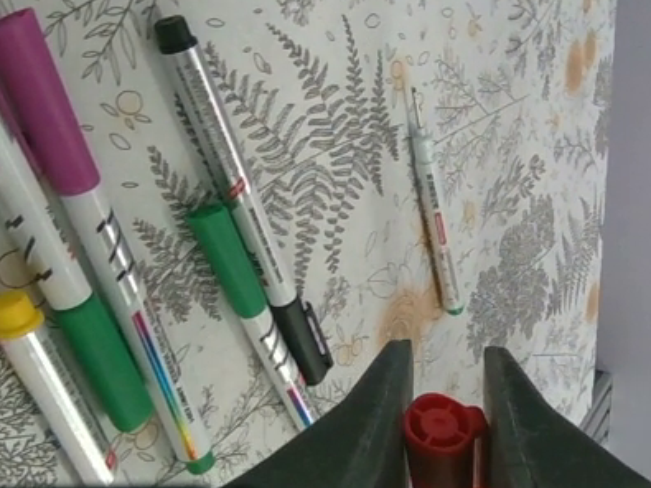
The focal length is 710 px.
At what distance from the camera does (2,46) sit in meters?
0.168

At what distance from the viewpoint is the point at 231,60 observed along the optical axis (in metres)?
0.233

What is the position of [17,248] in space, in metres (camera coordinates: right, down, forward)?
(-0.072, 0.001, 0.185)

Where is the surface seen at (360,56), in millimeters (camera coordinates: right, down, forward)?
(15, -75, 288)

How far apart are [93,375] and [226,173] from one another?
70 mm

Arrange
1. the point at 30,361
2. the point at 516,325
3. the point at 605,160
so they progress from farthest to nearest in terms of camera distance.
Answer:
the point at 605,160
the point at 516,325
the point at 30,361

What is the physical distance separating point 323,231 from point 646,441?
2.066 ft

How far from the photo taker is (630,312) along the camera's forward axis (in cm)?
70.8

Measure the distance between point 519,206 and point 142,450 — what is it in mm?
303

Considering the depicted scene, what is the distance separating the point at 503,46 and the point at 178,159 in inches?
9.71

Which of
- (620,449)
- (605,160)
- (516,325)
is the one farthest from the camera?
(620,449)

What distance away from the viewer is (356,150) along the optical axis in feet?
0.967

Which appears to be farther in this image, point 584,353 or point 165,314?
point 584,353

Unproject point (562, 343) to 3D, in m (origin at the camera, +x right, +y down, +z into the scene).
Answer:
(0.201, 0.085, 0.575)

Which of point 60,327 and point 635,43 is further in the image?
point 635,43

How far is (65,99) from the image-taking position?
17.8 centimetres

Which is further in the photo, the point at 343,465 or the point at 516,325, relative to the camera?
the point at 516,325

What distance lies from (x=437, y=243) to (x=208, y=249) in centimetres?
15.1

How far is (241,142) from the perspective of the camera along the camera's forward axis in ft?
0.791

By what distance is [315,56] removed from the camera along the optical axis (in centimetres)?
26.7

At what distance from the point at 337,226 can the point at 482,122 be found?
0.464ft

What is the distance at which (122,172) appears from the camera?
0.678 ft

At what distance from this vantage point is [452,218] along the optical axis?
1.231 feet
